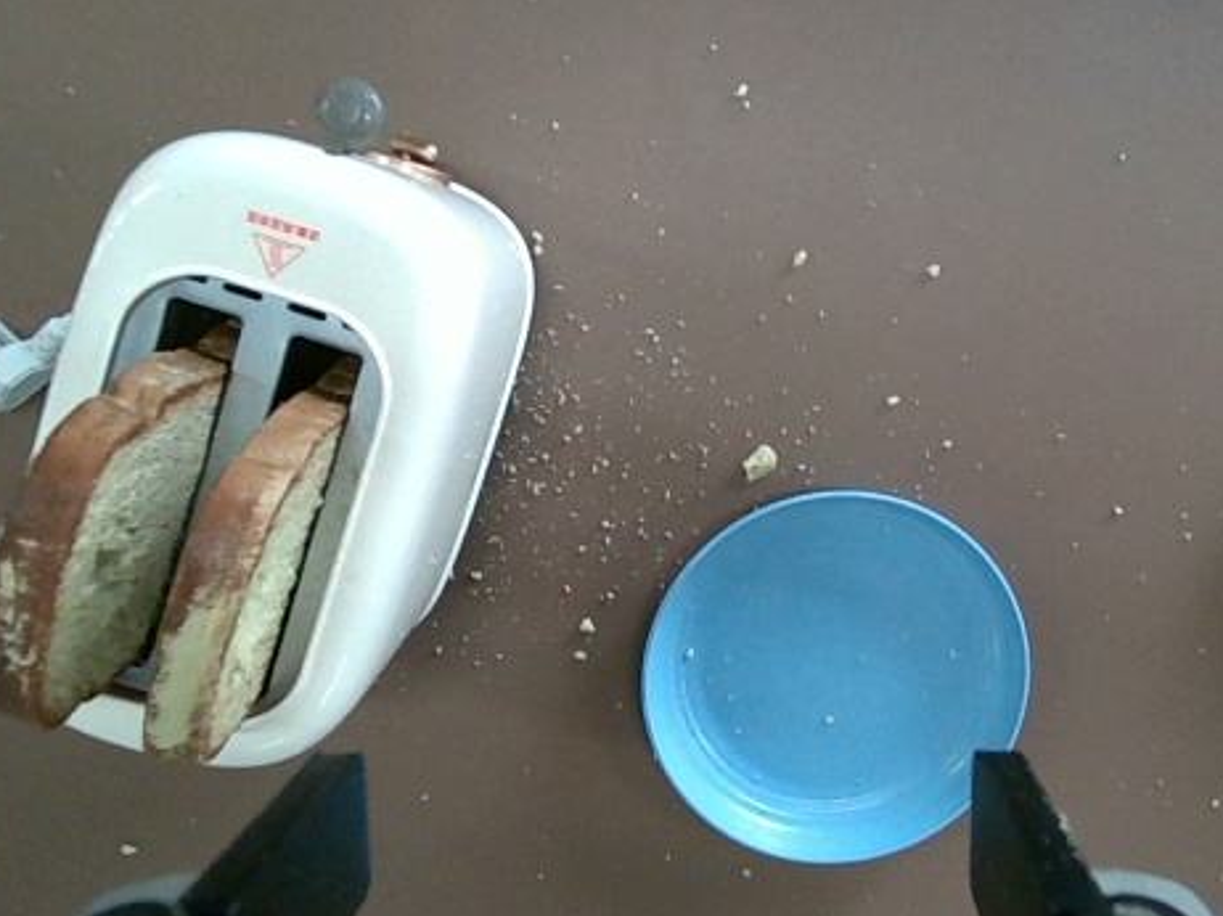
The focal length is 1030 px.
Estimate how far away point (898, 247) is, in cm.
51.5
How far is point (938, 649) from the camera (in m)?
0.54
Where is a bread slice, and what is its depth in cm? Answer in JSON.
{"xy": [83, 557], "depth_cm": 28.5}
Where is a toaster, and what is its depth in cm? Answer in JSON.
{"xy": [342, 252], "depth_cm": 33.7}
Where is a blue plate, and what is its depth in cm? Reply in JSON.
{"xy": [837, 652], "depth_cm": 53.3}
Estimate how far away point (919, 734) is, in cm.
54.1
